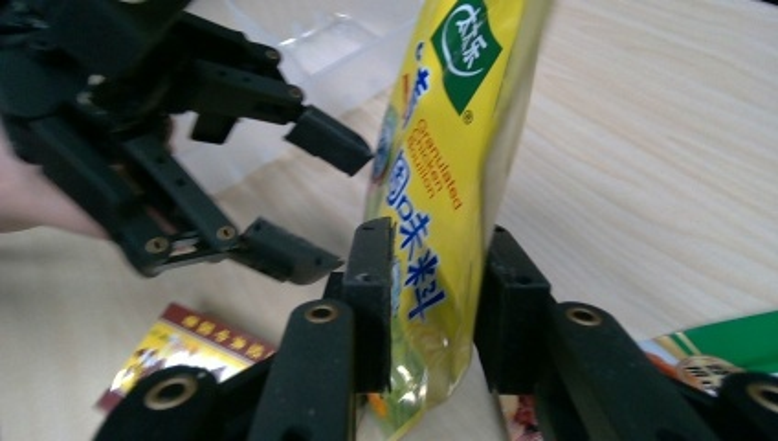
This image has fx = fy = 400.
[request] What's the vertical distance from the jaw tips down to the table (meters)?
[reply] 0.112 m.
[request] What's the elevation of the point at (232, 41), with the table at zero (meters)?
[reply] 0.123 m.
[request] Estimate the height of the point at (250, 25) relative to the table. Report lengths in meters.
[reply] 0.038 m.
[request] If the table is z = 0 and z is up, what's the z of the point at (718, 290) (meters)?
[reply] 0.000 m.
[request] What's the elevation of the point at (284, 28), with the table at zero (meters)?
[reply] 0.020 m.
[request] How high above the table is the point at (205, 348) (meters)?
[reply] 0.026 m.
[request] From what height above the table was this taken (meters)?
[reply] 0.210 m.
